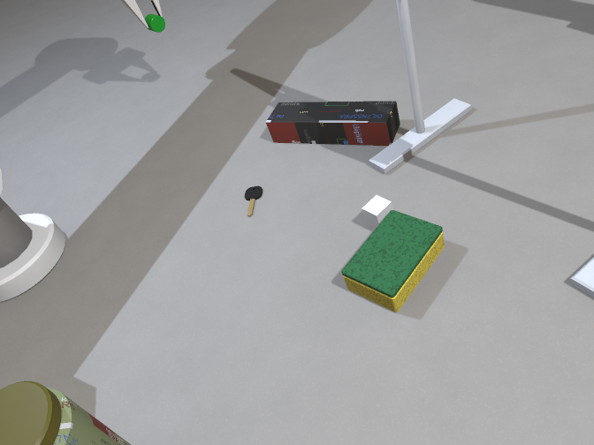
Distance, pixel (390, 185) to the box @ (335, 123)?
126 millimeters

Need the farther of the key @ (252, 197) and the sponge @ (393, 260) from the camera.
the key

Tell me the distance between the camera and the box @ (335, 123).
697 millimeters

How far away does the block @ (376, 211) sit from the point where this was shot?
568 millimeters

